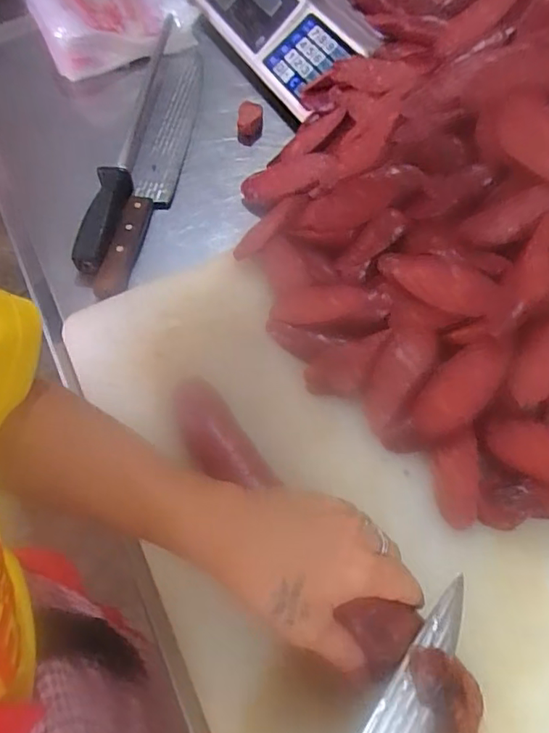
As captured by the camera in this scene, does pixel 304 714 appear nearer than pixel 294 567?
No

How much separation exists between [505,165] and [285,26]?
37.1 centimetres

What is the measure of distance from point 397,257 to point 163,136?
0.340 metres

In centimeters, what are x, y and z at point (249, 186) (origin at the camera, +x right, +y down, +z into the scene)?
(-2.6, -18.9, 58.2)

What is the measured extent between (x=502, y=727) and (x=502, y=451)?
0.161 m

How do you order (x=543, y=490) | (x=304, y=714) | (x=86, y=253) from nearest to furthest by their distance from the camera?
1. (x=304, y=714)
2. (x=543, y=490)
3. (x=86, y=253)

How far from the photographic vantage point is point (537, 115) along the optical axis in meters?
0.421

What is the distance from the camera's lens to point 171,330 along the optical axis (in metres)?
0.483

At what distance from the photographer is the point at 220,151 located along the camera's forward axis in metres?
0.634

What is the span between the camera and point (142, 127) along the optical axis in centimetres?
63.7

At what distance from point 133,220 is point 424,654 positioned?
17.75 inches

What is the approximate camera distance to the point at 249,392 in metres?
0.446

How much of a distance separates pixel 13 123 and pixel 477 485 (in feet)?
2.283

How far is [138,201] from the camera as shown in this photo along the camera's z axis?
571 mm

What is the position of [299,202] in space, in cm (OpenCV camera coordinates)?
(2.4, -15.9, 53.7)

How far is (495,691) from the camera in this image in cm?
35.0

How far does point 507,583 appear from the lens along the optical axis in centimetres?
38.0

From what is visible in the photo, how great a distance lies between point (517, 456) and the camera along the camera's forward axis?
1.281 feet

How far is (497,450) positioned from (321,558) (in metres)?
0.170

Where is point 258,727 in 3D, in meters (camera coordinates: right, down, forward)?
(-0.010, 0.210, 0.338)

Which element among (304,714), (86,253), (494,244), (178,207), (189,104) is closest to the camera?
(304,714)

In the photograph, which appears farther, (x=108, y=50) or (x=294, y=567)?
(x=108, y=50)

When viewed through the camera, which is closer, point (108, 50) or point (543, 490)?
point (543, 490)
